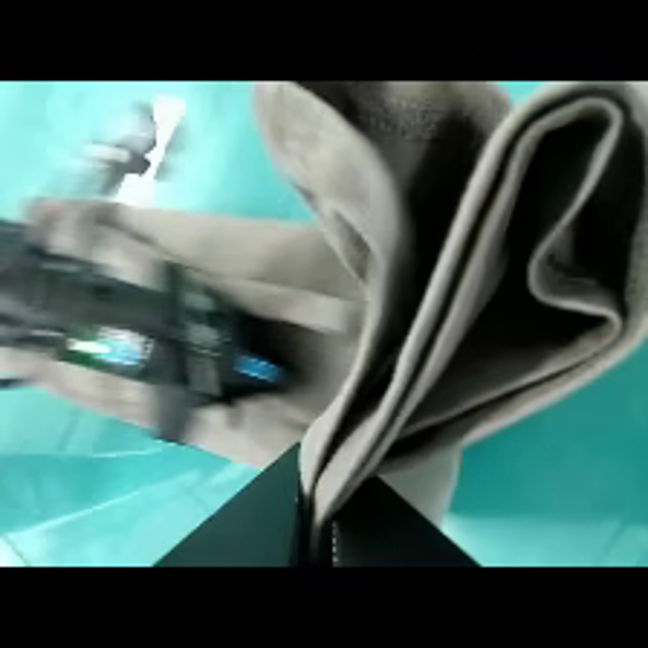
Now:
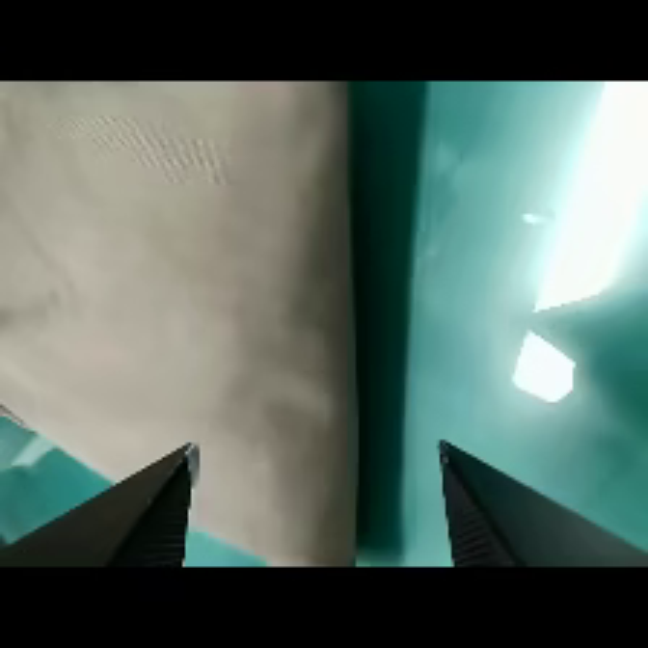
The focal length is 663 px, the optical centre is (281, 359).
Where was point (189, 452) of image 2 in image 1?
on the gripper
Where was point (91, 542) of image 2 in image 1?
on the gripper
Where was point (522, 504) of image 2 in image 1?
on the gripper
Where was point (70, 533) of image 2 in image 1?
on the gripper
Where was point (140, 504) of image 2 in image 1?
on the gripper
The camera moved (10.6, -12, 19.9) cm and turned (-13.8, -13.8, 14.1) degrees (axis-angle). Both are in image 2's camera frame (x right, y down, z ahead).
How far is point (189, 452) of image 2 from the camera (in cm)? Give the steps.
Same point in image 1: it moves with the camera, so can't triangulate
Depth by eye ≈ 16.2 cm
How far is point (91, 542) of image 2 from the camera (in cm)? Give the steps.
Same point in image 1: it moves with the camera, so can't triangulate
Depth by eye ≈ 11.3 cm
